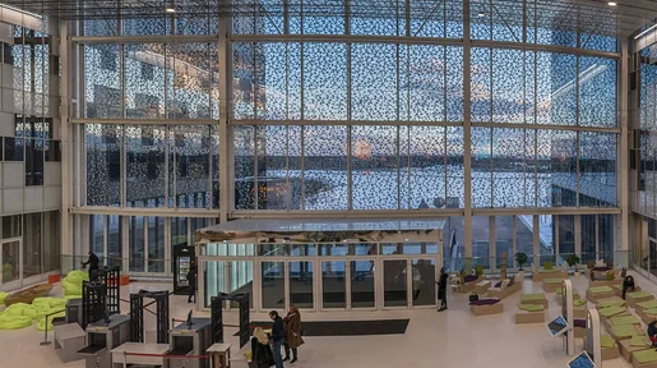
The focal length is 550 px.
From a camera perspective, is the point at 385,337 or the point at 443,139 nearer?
the point at 385,337

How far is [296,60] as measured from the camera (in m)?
20.2

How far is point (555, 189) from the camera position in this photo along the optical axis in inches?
834

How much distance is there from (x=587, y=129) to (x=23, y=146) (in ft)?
68.0

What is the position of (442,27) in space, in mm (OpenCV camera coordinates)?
(4155, -5718, 20253)

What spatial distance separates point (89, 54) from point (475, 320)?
1690 centimetres

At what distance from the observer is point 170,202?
2099 centimetres

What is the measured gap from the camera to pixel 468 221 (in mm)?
20397

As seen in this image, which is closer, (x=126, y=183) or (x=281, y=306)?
(x=281, y=306)

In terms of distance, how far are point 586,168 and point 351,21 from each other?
35.1ft

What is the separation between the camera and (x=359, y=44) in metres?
20.1

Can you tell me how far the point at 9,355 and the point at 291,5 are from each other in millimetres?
13268

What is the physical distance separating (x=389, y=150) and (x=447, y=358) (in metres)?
10.1

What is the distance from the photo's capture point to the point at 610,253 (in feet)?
66.6

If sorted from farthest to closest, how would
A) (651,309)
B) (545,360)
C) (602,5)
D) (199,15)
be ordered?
(199,15) > (602,5) > (651,309) > (545,360)

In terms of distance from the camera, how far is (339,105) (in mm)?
20207

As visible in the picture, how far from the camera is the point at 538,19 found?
20.4m

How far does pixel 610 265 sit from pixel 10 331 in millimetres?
19189

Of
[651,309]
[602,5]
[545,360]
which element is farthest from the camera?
[602,5]

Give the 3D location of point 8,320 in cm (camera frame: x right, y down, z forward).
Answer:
(-808, 343, 1406)

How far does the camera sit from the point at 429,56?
66.3ft

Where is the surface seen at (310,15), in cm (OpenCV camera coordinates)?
(-64, -605, 1998)

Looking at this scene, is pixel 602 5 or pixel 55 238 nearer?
pixel 602 5
